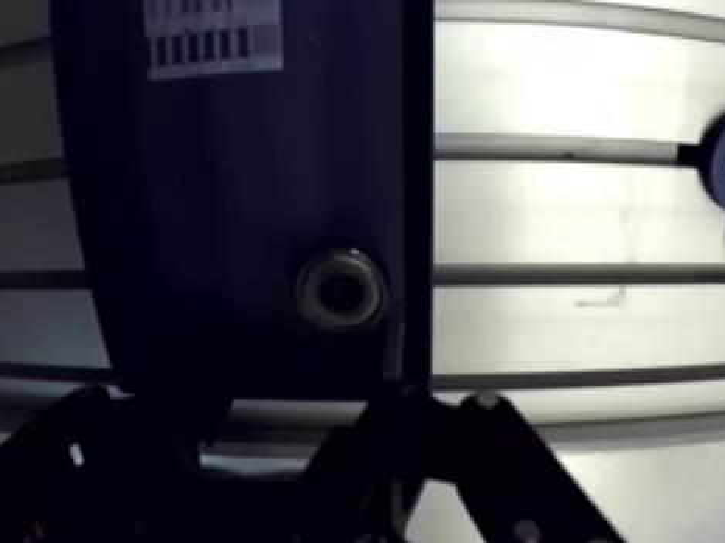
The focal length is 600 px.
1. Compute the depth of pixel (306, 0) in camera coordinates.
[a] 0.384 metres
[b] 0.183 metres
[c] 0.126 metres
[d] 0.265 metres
b
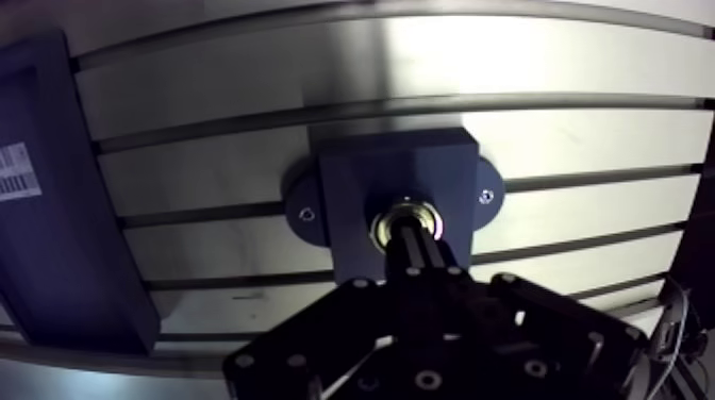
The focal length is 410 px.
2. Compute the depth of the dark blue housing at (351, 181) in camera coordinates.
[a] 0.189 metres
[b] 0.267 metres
a
